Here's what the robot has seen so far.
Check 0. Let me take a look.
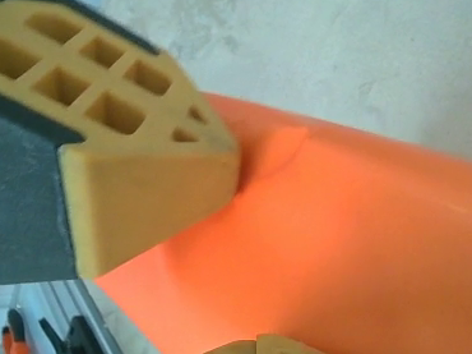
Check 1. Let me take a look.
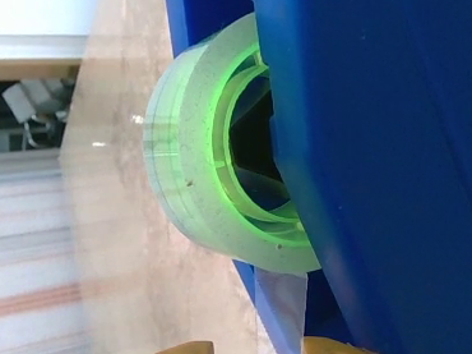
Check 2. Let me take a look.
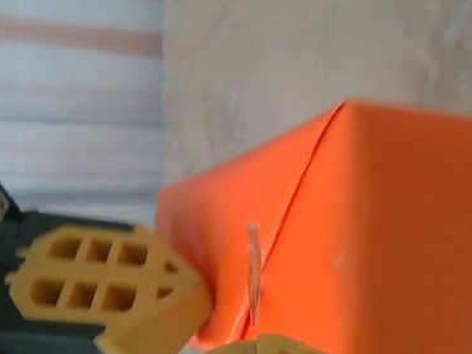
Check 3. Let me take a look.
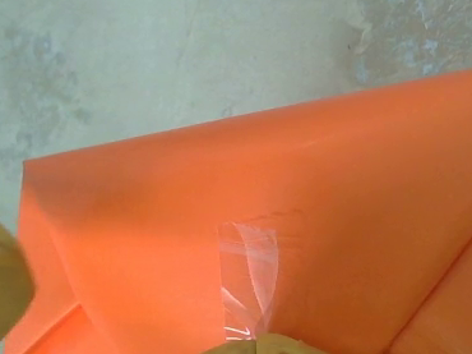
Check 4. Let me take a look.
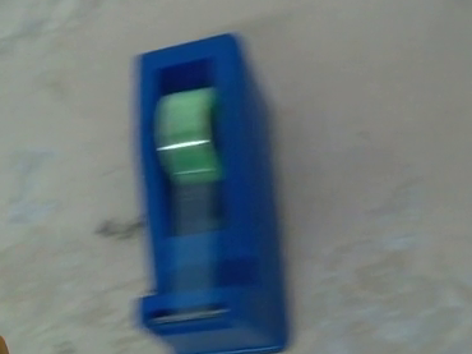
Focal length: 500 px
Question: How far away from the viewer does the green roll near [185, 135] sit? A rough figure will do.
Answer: 223 millimetres

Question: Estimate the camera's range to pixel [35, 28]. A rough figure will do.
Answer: 408 millimetres

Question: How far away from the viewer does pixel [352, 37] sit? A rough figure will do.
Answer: 319 millimetres

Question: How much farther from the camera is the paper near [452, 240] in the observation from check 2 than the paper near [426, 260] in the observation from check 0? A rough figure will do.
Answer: 44 millimetres

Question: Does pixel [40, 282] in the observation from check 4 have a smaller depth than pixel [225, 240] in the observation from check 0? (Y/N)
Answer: N

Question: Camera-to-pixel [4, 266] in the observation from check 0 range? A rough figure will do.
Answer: 113 millimetres

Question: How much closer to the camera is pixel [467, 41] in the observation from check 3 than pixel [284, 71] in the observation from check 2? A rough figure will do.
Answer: 212 millimetres

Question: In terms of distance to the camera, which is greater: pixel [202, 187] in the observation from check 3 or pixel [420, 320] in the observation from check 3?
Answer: Pixel [202, 187] in the observation from check 3

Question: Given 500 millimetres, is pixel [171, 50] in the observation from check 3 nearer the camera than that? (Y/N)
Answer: Y

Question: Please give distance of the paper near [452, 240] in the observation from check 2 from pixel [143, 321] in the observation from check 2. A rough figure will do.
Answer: 96 millimetres

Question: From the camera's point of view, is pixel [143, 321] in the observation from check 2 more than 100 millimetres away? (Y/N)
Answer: Y

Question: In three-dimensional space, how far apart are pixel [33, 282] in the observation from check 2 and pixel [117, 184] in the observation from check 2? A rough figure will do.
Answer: 589 millimetres

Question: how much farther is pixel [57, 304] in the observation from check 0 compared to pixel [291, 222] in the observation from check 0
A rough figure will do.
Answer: 509 millimetres

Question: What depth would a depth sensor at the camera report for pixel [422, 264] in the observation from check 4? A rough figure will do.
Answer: 247 millimetres

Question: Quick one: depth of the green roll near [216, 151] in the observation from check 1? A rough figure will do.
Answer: 78 millimetres

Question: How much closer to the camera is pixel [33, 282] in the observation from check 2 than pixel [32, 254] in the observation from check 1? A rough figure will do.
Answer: 743 millimetres

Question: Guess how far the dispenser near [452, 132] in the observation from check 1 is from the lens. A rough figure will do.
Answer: 77 millimetres

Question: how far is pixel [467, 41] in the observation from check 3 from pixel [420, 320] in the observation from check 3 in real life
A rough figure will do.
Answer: 176 millimetres

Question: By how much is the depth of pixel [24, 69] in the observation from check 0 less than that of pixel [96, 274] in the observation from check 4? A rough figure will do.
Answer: 191 millimetres

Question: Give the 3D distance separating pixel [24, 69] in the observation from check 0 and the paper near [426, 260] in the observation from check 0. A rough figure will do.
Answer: 87 millimetres

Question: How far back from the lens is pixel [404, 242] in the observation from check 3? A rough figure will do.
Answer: 74 millimetres

